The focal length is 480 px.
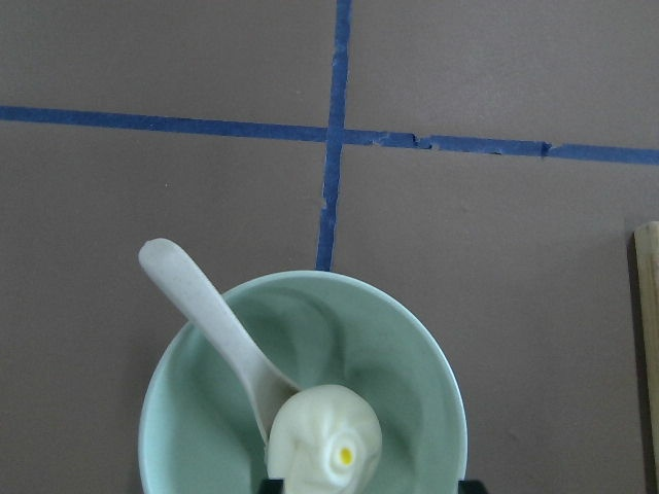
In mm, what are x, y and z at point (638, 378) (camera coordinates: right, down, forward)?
(166, 71, 255)

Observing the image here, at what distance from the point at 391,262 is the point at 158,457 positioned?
0.152 metres

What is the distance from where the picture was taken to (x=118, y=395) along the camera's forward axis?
0.258m

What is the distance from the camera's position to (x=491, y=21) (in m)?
0.309

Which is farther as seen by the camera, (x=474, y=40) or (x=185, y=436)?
(x=474, y=40)

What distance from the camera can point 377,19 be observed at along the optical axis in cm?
31.1

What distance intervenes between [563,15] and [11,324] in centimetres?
38.7

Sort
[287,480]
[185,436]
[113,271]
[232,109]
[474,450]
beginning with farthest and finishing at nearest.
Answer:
[232,109], [113,271], [474,450], [185,436], [287,480]

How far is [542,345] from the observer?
260mm

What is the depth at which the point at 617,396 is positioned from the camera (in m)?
0.253

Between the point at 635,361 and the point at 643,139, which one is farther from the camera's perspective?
the point at 643,139

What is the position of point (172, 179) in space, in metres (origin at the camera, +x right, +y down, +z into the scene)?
(-0.096, -0.040, 0.287)

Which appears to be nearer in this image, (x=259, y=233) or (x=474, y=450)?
(x=474, y=450)

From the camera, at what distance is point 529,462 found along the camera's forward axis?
246 millimetres

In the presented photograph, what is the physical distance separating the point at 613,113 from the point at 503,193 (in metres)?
0.088

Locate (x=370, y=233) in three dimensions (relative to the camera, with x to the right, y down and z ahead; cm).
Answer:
(2.3, -0.7, 27.7)

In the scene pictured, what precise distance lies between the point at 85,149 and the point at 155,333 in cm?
12.4

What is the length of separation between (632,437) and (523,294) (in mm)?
90

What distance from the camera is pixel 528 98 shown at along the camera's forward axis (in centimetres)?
29.5

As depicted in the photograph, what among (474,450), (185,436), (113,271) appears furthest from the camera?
(113,271)

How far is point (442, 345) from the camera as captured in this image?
26.1 centimetres

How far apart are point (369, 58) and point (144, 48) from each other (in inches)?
5.75

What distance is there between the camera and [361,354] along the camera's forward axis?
23.8 cm
